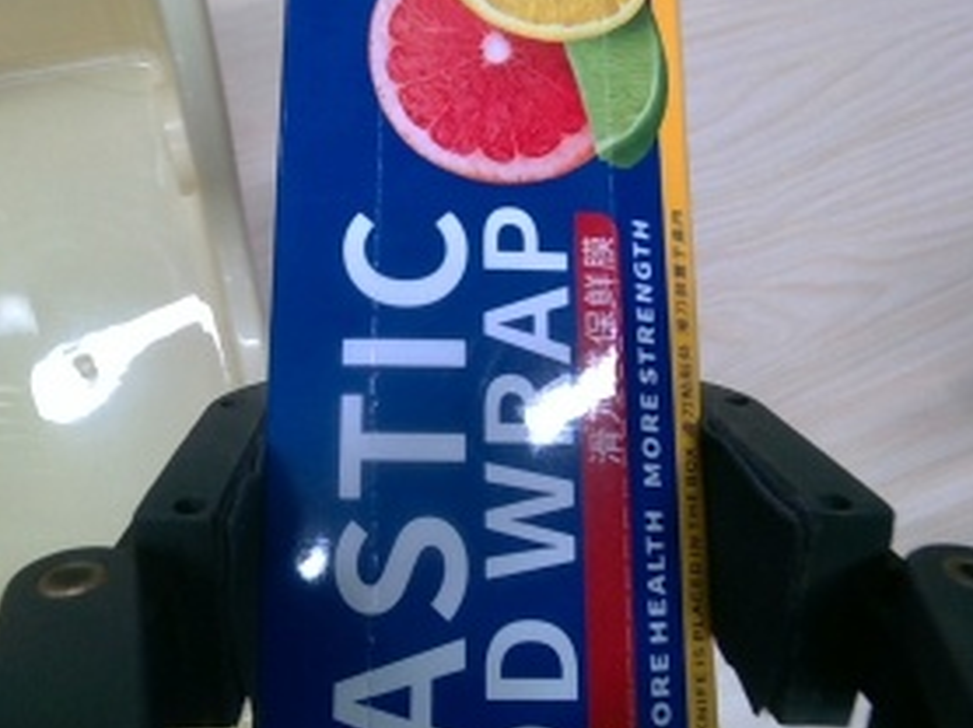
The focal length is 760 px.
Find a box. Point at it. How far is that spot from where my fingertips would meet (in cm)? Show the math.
Where the fingertips would meet: pixel (467, 439), depth ≈ 11.4 cm
Box: pixel (488, 663), depth ≈ 8.3 cm
Forward = object depth − fingertip depth = 8.3 − 11.4 = -3.1 cm
Right of the fingertips ≈ 0.0 cm
Down from the fingertips ≈ 2.3 cm
Straight-line distance = √(forward² + right² + down²) = √((-3.1)² + 0.0² + 2.3²) = 3.9 cm
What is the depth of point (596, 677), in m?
0.083
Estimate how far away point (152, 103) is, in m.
0.365
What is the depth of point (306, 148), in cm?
9.5
